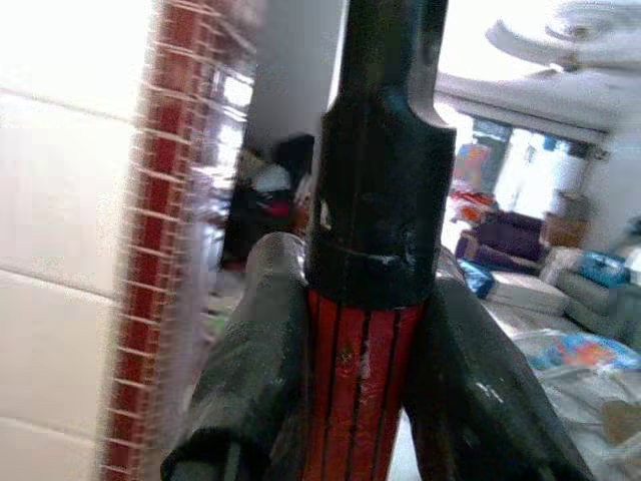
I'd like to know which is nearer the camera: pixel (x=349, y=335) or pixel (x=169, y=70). Closer: pixel (x=349, y=335)
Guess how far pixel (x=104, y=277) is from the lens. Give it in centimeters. Pixel (x=104, y=277) sits about 54.9 cm away.
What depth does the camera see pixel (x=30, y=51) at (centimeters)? 48.3 cm from the camera.
